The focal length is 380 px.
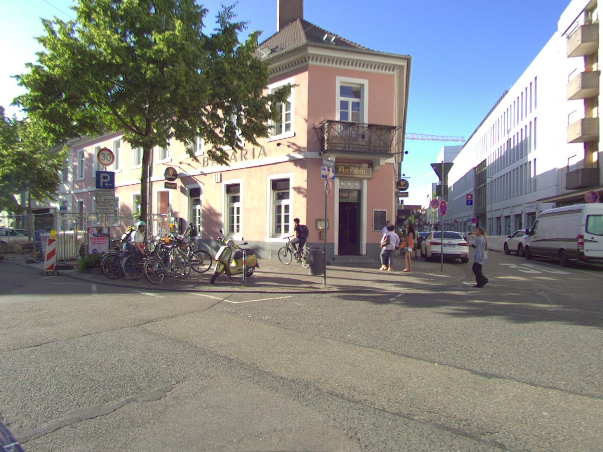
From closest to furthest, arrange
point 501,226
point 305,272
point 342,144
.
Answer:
point 305,272 → point 342,144 → point 501,226

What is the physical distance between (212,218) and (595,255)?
634 inches

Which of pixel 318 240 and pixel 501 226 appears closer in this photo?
pixel 318 240

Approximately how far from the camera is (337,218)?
1527 cm

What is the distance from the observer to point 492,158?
4858cm

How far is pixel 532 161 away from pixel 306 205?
28229 millimetres

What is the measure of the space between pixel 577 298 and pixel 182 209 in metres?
17.1

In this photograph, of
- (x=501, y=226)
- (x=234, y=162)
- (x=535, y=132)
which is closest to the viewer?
(x=234, y=162)

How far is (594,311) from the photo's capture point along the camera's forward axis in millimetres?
7460

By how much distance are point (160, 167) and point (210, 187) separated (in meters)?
4.89

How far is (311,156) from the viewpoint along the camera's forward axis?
14928 mm

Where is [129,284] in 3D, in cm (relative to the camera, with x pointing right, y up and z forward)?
(-465, -153, 985)

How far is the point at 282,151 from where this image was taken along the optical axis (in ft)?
51.6

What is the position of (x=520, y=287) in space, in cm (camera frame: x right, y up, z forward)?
(581, -161, 1041)

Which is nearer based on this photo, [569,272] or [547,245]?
[569,272]

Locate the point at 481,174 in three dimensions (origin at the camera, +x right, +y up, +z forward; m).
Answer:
(25.31, 7.02, 54.62)

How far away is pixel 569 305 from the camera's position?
8002 millimetres

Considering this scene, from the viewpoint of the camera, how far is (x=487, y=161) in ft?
172

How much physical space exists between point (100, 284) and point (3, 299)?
2.73 metres

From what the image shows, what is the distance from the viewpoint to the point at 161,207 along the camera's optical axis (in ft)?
71.8

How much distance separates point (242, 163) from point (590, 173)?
68.3 ft

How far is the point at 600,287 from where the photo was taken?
10.6 metres

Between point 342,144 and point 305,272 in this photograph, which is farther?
point 342,144
